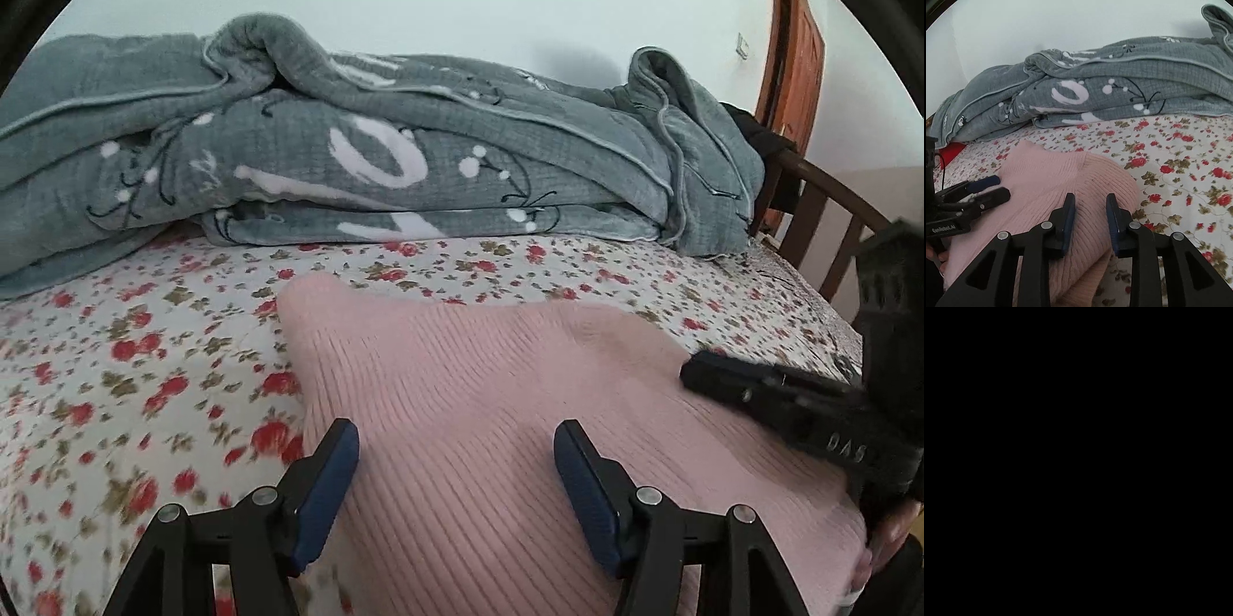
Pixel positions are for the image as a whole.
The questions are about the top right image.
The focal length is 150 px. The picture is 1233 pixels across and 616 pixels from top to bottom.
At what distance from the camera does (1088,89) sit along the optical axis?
0.317 m

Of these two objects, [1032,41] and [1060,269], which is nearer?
[1060,269]

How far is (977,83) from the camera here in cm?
45.5

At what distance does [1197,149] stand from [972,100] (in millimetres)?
680

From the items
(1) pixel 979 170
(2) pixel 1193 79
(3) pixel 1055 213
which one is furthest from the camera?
(1) pixel 979 170

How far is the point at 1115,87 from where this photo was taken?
0.957ft

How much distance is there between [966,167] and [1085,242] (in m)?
0.521

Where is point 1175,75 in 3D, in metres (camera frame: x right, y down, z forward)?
(0.191, -0.166, 0.220)

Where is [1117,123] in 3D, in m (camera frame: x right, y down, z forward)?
(0.080, -0.064, 0.301)

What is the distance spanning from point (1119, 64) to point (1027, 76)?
1.010 feet

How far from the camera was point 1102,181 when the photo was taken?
0.465 feet

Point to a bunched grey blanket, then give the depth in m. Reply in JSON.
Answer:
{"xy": [1134, 89], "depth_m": 0.277}

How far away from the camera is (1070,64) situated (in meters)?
0.361

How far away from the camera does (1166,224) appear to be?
0.109m

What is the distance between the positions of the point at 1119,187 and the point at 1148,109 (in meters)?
0.226

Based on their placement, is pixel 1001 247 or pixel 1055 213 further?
pixel 1055 213

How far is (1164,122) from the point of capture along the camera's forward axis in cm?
25.5

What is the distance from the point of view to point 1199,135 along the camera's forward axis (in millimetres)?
192

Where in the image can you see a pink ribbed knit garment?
[1044, 174]
